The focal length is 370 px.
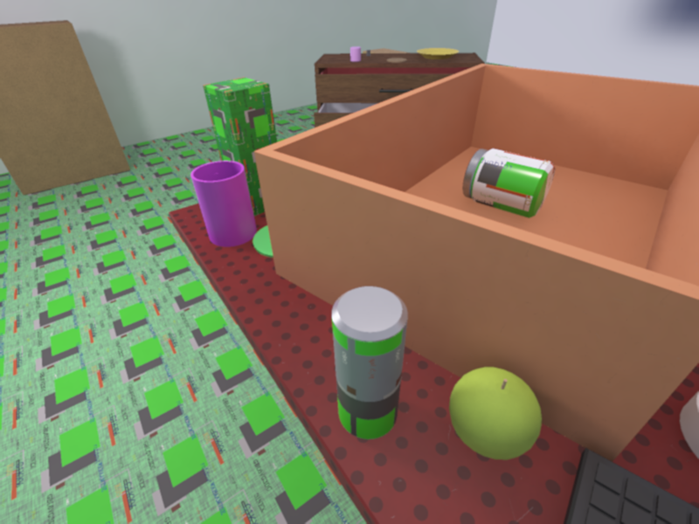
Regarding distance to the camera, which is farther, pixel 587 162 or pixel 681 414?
pixel 587 162

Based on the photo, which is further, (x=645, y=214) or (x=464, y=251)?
(x=645, y=214)

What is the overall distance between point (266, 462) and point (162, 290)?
834 mm

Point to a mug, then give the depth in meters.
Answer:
[224, 202], 0.515 meters

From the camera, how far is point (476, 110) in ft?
2.63

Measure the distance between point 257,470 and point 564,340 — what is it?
868 mm

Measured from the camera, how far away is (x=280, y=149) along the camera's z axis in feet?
1.35

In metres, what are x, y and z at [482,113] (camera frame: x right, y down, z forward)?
(0.287, -0.321, 0.802)

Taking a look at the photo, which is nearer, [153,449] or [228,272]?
[228,272]

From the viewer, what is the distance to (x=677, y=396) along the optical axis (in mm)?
347

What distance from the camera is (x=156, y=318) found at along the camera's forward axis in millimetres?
1329

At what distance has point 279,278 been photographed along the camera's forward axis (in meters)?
0.50

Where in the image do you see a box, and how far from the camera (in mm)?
(242,126), 543 mm

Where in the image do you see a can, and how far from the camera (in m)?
[369, 359], 0.251 m

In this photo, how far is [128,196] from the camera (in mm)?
2090

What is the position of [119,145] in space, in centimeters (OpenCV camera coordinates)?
(-141.2, -71.5, 228.3)

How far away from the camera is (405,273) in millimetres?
346

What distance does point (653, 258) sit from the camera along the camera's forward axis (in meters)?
0.47

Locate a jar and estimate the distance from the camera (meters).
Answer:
[508,181], 0.562 meters

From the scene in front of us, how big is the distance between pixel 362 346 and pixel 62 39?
8.309ft

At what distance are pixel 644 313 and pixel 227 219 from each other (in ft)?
1.56
